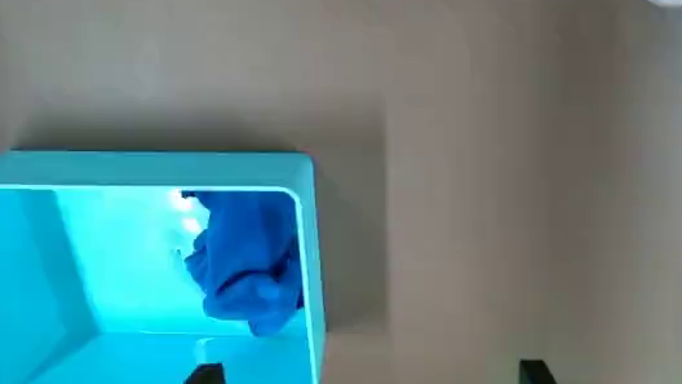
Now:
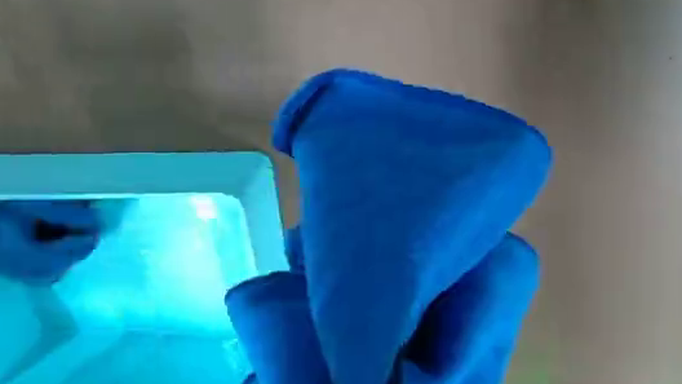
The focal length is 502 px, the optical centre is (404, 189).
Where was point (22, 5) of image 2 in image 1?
[89, 8]
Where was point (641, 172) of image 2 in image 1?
[654, 181]
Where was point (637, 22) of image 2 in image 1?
[656, 45]
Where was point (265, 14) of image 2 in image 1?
[321, 25]
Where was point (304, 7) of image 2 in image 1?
[358, 19]
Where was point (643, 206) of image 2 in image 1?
[655, 212]
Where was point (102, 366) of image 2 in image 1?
[129, 364]
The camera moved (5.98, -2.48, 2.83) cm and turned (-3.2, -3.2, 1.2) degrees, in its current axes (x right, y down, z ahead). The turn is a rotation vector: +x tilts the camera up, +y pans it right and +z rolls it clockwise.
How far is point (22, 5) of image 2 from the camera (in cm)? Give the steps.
Same point in image 1: (89, 8)
Lens distortion: small
Corrected for the turn = (89, 8) rotated by (3.2, 3.2, -1.2) degrees = (117, -11)
Parallax in x = 117 − 22 = 95 px
Pixels from centre = 117 − 404 = -287 px
Depth = (focal length × move right − pixels from centre × move ahead) / parallax = (502 × 5.98 − (-287) × 2.83) / 95 = (3001.96 − (-812.21)) / 95 = 3814.17 / 95 = 40.1 cm
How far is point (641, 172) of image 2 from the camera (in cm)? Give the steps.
Same point in image 1: (654, 181)
Lens distortion: small
Corrected for the turn = (654, 181) rotated by (3.2, 3.2, -1.2) degrees = (690, 147)
Parallax in x = 690 − 641 = 49 px
Pixels from centre = 690 − 404 = 286 px
Depth = (focal length × move right − pixels from centre × move ahead) / parallax = (502 × 5.98 − 286 × 2.83) / 49 = (3001.96 − 809.38) / 49 = 2192.58 / 49 = 44.7 cm
